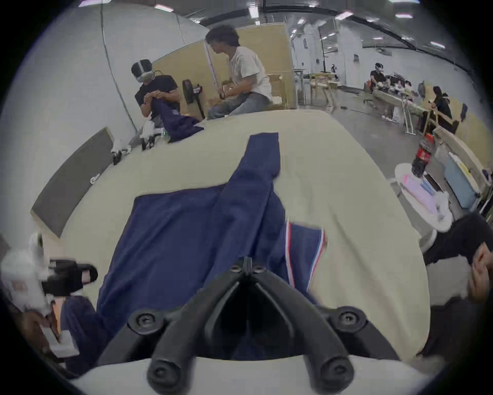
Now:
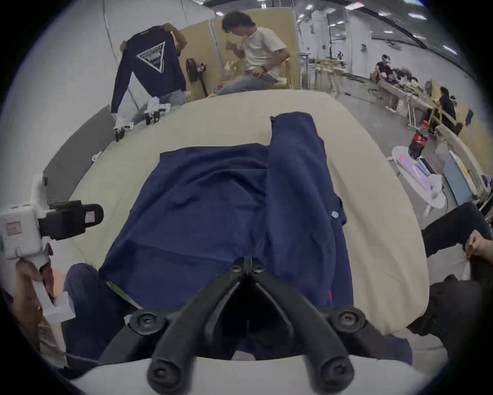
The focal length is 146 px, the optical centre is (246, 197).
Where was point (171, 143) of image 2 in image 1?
[162, 176]
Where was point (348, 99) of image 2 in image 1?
[344, 113]
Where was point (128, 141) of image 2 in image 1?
[123, 168]
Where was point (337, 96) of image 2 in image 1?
[333, 111]
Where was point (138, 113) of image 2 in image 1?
[135, 136]
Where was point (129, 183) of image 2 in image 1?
[121, 218]
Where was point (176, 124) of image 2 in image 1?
[168, 153]
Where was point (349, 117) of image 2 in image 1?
[347, 138]
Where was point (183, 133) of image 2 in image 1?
[174, 165]
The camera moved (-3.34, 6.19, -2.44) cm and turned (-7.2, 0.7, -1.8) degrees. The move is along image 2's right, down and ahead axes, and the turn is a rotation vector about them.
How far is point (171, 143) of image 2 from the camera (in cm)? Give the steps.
In image 1: (162, 176)
Lens distortion: too large to triangulate
Estimated depth ~ 52.1 cm
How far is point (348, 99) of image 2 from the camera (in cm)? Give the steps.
In image 1: (344, 113)
Lens distortion: too large to triangulate
Estimated depth ~ 184.0 cm
